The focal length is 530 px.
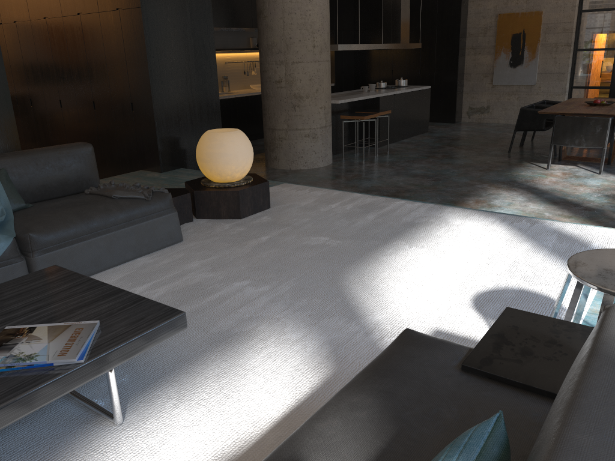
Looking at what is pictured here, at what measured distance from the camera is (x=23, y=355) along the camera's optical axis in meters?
1.68

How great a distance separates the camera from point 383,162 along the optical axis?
8.36 meters

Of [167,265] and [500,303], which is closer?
[500,303]

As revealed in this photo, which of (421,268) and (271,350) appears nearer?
(271,350)

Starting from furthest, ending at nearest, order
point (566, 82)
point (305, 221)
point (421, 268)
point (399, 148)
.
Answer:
point (566, 82)
point (399, 148)
point (305, 221)
point (421, 268)

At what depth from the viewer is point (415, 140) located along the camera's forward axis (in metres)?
10.4

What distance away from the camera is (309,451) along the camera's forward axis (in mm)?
1178

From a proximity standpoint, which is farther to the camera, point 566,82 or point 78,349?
point 566,82

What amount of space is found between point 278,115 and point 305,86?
0.59 metres

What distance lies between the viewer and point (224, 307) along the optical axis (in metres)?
2.70

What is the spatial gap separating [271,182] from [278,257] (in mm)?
2129

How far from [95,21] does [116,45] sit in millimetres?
417

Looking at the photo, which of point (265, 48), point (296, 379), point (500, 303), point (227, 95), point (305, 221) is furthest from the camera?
point (227, 95)

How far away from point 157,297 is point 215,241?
2.93 feet

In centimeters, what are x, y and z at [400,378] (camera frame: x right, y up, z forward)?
(25, -39, 142)

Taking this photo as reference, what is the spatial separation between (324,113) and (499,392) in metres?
7.01

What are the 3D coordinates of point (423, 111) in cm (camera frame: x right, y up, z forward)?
(239, 244, 1096)

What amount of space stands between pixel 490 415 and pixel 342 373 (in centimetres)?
90

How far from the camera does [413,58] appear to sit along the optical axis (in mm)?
12629

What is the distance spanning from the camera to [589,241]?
3426 mm

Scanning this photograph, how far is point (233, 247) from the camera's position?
3.54 m

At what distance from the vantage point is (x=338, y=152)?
921cm

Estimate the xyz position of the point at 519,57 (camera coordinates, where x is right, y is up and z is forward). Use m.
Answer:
(4.61, 3.76, 11.61)
